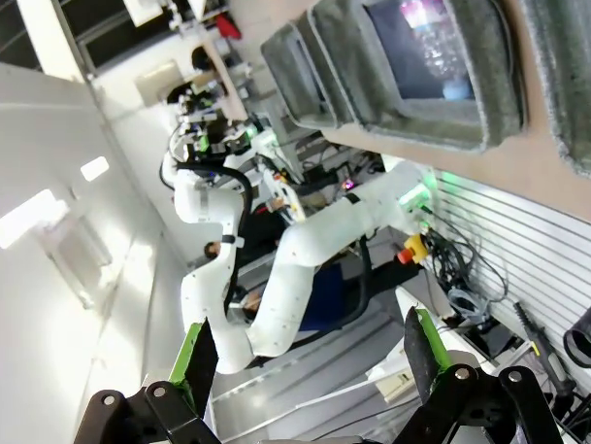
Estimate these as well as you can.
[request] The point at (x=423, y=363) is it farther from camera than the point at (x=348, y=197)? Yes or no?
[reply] no
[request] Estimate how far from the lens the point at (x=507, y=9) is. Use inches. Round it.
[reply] 10 inches
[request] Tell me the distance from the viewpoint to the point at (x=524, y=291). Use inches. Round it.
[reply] 26 inches
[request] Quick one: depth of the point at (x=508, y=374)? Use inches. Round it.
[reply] 4 inches
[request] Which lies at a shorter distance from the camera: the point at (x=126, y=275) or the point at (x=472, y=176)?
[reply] the point at (x=472, y=176)
